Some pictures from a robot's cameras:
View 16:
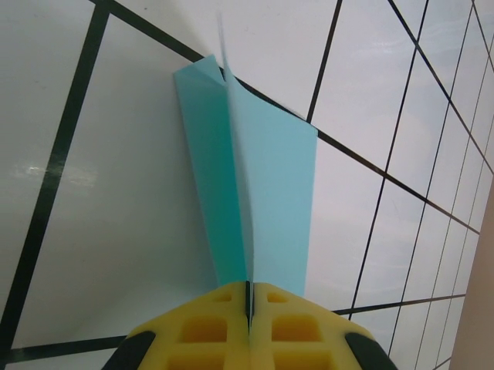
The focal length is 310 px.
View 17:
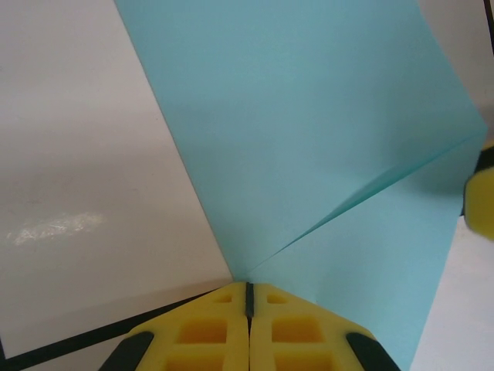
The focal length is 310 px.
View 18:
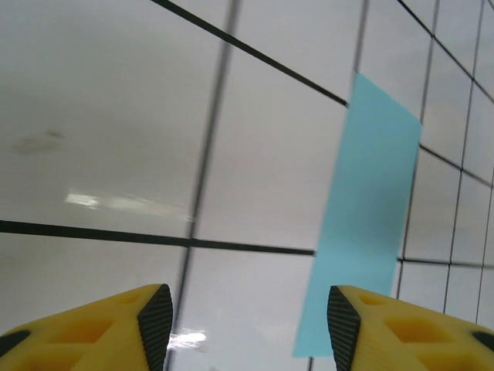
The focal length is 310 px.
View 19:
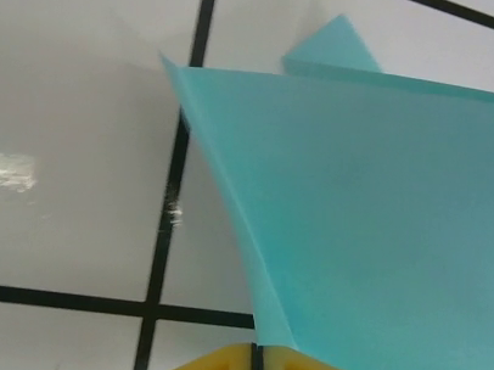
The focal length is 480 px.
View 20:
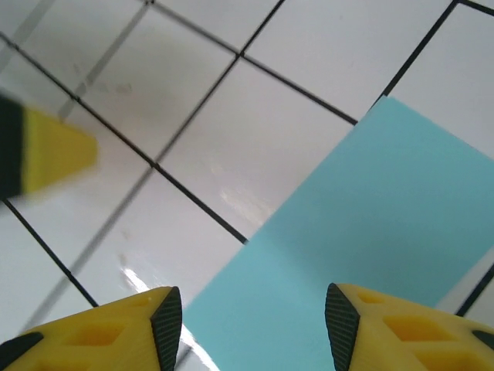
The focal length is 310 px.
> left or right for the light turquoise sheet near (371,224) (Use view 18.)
It's right for the light turquoise sheet near (371,224).
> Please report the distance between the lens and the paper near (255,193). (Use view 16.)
It's roughly 129 mm from the lens.
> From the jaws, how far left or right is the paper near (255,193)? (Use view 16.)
Maybe 2 mm right.
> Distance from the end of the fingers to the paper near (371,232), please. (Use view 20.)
107 mm away.
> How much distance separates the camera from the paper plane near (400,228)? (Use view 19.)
It's roughly 139 mm from the lens.
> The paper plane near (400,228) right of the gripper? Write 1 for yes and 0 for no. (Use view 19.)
1
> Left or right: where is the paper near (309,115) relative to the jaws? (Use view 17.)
Right.
